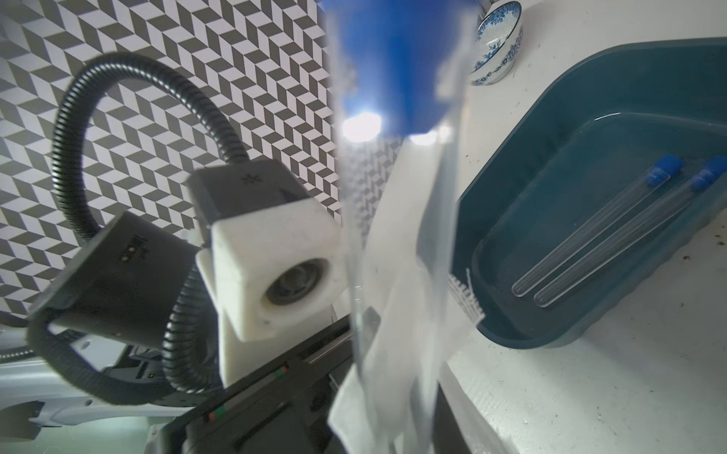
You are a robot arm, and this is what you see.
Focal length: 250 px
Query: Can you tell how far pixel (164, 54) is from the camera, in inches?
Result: Depth: 15.5 in.
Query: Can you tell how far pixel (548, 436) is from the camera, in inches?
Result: Depth: 7.9 in.
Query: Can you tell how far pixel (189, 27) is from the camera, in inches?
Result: Depth: 15.6 in.
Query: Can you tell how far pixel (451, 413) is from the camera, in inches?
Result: Depth: 2.5 in.
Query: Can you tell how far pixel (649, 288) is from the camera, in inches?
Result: Depth: 7.6 in.
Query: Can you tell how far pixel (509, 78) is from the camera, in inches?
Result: Depth: 16.1 in.
